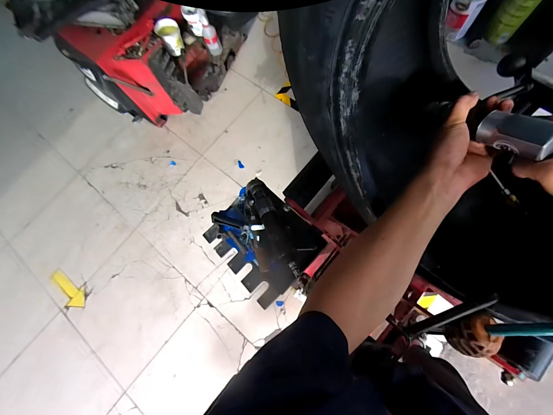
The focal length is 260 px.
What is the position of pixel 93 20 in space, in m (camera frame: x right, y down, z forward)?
(-0.776, -0.796, 1.091)

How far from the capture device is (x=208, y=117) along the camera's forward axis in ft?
5.388

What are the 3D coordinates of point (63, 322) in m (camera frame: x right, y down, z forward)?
(-1.190, 0.642, 1.436)

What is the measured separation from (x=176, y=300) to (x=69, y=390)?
69.3 cm

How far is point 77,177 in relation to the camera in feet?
5.537

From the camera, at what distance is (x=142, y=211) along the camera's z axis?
1597 millimetres

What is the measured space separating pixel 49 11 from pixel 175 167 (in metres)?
0.837

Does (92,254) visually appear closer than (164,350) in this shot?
No

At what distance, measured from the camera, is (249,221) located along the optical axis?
0.606 meters

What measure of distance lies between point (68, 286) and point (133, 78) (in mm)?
1226

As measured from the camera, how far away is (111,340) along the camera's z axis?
140.0cm

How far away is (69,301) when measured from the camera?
1.481m

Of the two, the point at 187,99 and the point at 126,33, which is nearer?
the point at 126,33

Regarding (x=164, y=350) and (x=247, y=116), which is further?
(x=247, y=116)

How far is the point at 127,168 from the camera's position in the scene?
167.7cm

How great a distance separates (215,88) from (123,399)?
1.704m

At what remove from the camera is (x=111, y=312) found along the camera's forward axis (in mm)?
1438

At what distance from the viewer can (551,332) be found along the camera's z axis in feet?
0.980

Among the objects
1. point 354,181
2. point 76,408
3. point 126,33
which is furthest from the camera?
point 76,408

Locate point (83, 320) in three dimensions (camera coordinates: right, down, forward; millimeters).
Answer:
(-1080, 633, 1435)

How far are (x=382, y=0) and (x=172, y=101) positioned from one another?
1588 millimetres

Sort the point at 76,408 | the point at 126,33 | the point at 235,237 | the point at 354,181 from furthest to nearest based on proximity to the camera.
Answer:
the point at 76,408
the point at 126,33
the point at 235,237
the point at 354,181

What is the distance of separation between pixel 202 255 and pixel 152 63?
1051 mm
